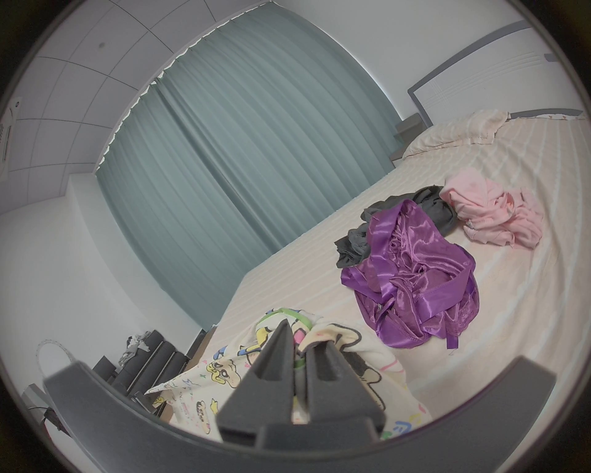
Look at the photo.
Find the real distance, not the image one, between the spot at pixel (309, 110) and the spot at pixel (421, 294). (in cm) Approximately 152.0cm
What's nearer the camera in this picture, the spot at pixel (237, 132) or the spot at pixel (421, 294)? The spot at pixel (421, 294)
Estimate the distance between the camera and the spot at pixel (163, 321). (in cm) Approximately 140.2cm
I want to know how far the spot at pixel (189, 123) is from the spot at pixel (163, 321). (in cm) Approximately 216.1cm
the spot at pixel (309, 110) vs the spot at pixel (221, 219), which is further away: The spot at pixel (221, 219)
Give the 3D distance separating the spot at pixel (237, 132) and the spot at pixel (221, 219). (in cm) Approximately 79.8cm
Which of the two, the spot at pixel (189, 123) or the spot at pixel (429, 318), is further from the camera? The spot at pixel (189, 123)
